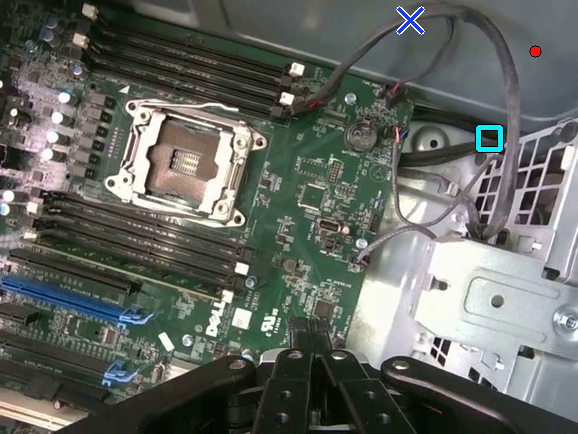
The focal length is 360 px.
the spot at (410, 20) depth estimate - 16 cm.
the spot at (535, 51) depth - 17 cm.
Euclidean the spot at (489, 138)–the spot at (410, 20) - 15 cm.
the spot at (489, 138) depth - 27 cm.
